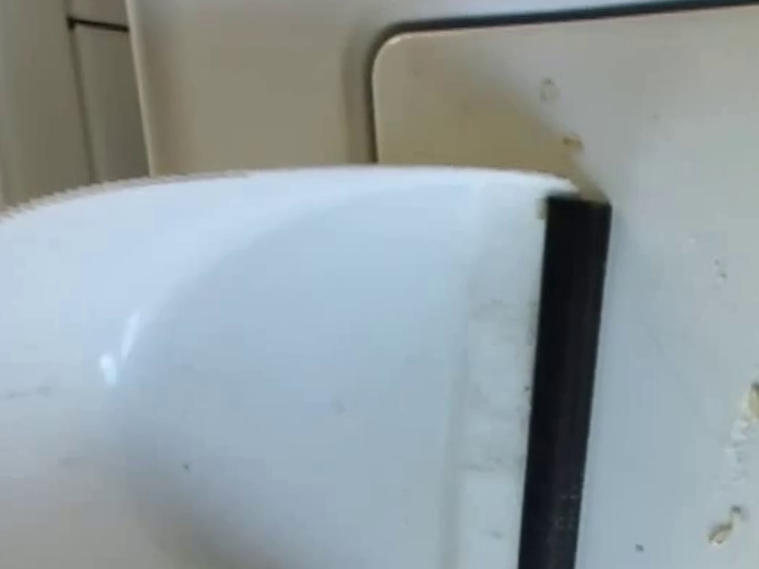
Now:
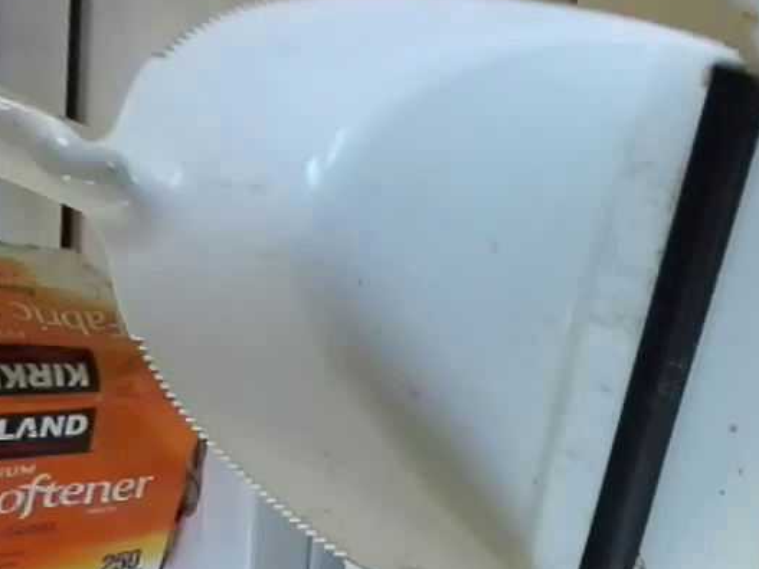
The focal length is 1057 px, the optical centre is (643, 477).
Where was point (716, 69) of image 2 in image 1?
[550, 201]
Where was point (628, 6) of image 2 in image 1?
[440, 154]
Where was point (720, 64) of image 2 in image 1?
[554, 195]
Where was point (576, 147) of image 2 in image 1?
[411, 295]
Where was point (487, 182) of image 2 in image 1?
[316, 343]
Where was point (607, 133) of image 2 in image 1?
[442, 277]
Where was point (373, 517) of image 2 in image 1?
out of view
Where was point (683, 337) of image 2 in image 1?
[568, 468]
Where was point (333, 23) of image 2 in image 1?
[116, 214]
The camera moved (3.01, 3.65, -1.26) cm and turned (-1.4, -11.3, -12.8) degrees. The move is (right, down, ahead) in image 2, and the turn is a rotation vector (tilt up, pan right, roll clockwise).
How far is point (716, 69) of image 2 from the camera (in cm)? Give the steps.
In image 1: (550, 201)
Lens distortion: small
With the camera's turn undone = (550, 201) rotated by (1.4, 11.3, 12.8) degrees = (825, 181)
Parallax in y = 181 - 69 = 112 px
Pixels from centre = 181 - 477 = -296 px
Depth = (focal length * move down - pixels from centre * move ahead) / parallax = (1057 * 3.65 - (-296) * (-1.26)) / 112 = (3858.05 - 372.96) / 112 = 3485.09 / 112 = 31.1 cm
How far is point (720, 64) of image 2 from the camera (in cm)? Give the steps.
In image 1: (554, 195)
Lens distortion: small
With the camera's turn undone = (554, 195) rotated by (1.4, 11.3, 12.8) degrees = (830, 175)
Parallax in y = 175 - 64 = 111 px
Pixels from centre = 175 - 477 = -302 px
Depth = (focal length * move down - pixels from centre * move ahead) / parallax = (1057 * 3.65 - (-302) * (-1.26)) / 111 = (3858.05 - 380.52) / 111 = 3477.53 / 111 = 31.3 cm
